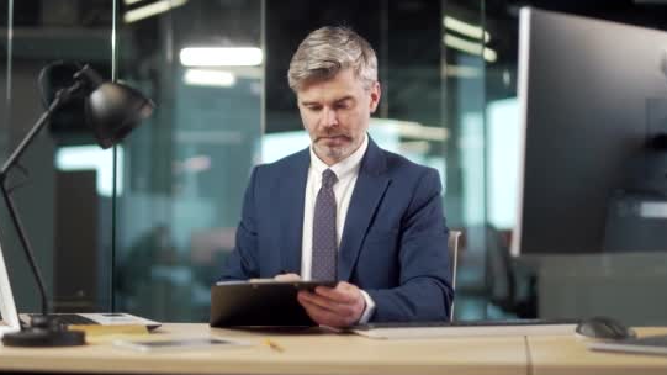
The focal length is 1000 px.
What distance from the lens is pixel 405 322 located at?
216 cm

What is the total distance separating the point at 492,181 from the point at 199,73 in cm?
189

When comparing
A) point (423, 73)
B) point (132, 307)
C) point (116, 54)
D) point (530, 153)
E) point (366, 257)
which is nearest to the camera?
point (530, 153)

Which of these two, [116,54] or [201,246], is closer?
[116,54]

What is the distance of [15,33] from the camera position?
4.47 meters

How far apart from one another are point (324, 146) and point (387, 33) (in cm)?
404

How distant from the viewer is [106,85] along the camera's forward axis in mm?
2007

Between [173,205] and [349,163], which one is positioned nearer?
[349,163]

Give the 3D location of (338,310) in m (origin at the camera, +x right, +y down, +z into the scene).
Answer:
(0.01, 0.25, 2.07)

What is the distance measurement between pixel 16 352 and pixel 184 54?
3559mm

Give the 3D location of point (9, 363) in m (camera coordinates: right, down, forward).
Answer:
(-0.56, 0.30, 1.73)

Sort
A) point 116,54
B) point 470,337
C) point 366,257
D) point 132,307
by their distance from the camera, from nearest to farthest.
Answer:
point 470,337 < point 366,257 < point 116,54 < point 132,307

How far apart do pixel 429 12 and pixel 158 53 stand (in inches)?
70.5

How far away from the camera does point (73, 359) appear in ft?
5.55

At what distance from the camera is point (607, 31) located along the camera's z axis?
1.72m

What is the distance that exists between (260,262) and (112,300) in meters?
1.55

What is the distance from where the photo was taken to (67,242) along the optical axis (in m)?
4.46

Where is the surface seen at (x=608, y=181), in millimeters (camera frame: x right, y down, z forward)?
(477, -10, 1734)

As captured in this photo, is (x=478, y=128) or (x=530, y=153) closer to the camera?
(x=530, y=153)

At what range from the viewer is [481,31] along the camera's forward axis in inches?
213

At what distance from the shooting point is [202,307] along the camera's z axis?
204 inches

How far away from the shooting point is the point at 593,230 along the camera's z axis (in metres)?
1.74

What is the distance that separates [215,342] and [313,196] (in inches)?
31.6
